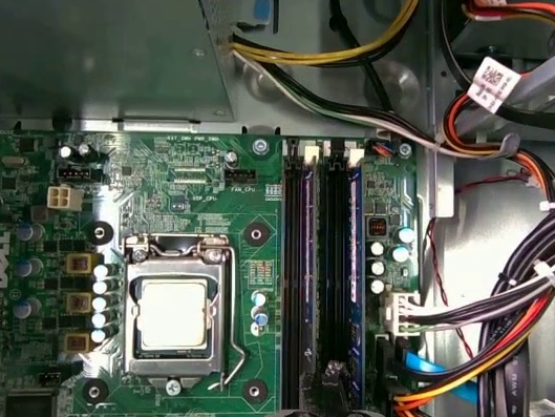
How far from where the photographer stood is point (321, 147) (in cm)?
20.9

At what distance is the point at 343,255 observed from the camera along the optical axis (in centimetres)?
19.5

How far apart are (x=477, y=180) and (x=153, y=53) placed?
176mm

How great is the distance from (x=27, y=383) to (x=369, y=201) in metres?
0.186

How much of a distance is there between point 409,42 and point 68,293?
216 millimetres

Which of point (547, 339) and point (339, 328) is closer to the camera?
point (339, 328)

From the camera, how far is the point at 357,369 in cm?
17.8

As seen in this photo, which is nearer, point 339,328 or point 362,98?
point 339,328

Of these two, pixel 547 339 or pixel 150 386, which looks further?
pixel 547 339

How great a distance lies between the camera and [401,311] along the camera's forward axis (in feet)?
0.581

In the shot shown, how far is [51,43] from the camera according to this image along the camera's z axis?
0.462 ft

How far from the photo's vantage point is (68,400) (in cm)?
19.5

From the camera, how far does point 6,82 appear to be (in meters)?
0.175

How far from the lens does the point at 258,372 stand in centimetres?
19.7

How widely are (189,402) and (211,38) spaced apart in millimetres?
160

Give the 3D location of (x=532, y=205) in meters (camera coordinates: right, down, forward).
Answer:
(0.143, -0.002, 0.225)

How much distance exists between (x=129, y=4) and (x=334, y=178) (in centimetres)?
11.3

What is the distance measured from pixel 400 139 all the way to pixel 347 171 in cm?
3.4

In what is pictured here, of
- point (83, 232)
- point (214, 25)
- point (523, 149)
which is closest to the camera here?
point (214, 25)

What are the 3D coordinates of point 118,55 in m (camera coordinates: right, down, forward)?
(-0.055, -0.053, 0.148)

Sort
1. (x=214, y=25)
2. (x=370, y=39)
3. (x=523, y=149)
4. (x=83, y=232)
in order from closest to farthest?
1. (x=214, y=25)
2. (x=523, y=149)
3. (x=83, y=232)
4. (x=370, y=39)

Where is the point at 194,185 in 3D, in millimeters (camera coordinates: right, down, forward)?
(-41, -11, 207)

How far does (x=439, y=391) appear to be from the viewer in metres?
0.156
